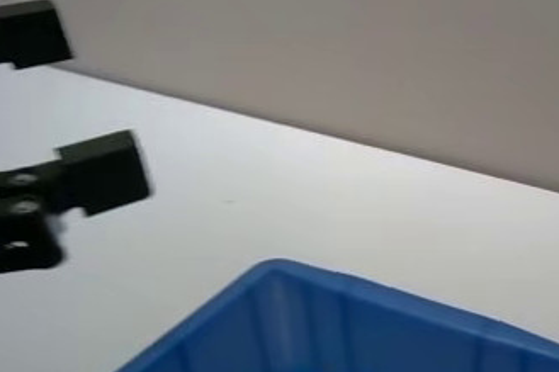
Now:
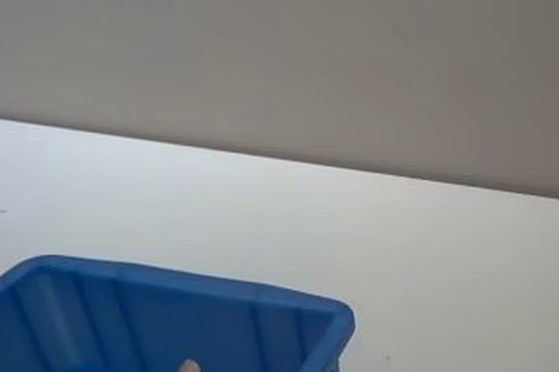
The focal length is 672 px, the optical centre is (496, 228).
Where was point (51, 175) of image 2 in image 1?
[271, 170]
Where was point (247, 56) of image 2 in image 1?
[464, 68]
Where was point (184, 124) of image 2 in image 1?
[392, 130]
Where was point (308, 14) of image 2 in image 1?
[533, 29]
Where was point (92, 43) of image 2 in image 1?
[319, 46]
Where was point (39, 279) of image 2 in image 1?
[272, 282]
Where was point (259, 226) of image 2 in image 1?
[462, 243]
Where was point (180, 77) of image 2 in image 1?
[396, 84]
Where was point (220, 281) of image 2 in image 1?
[446, 308]
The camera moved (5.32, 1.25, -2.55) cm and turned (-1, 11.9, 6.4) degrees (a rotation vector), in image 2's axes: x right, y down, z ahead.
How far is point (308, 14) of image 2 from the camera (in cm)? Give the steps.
Match in image 1: (533, 29)
Lens distortion: small
Corrected for the turn = (533, 29) rotated by (1, -11.9, -6.4) degrees = (369, 18)
Parallax in x = 369 - 308 = 61 px
Pixels from centre = 369 - 496 = -127 px
Depth = (focal length * move right - pixels from centre * move ahead) / parallax = (672 * 5.32 - (-127) * (-2.55)) / 61 = (3575.04 - 323.85) / 61 = 3251.19 / 61 = 53.3 cm
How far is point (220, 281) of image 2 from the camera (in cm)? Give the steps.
Match in image 1: (446, 308)
Lens distortion: small
Corrected for the turn = (446, 308) rotated by (1, -11.9, -6.4) degrees = (311, 312)
Parallax in x = 311 - 220 = 91 px
Pixels from centre = 311 - 496 = -185 px
Depth = (focal length * move right - pixels from centre * move ahead) / parallax = (672 * 5.32 - (-185) * (-2.55)) / 91 = (3575.04 - 471.75) / 91 = 3103.29 / 91 = 34.1 cm
